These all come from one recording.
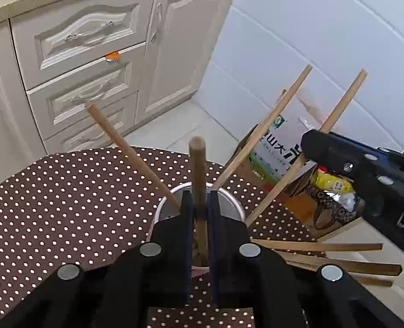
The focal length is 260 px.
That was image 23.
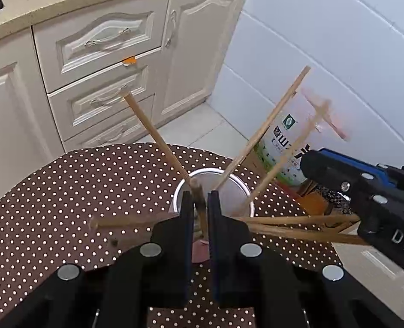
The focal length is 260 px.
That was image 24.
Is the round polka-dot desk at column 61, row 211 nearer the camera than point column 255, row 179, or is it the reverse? the round polka-dot desk at column 61, row 211
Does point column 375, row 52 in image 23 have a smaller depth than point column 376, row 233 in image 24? no
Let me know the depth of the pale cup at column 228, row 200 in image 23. ~23.9 cm
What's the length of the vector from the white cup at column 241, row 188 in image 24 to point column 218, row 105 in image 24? ~116.5 cm
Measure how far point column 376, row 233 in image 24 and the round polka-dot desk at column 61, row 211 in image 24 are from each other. ~33.9 cm
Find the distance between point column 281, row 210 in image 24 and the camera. ~38.4 cm
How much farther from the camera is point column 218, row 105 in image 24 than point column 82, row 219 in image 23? 109.4 cm
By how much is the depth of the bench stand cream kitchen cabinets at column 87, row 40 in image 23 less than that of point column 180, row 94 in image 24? 57.3 cm
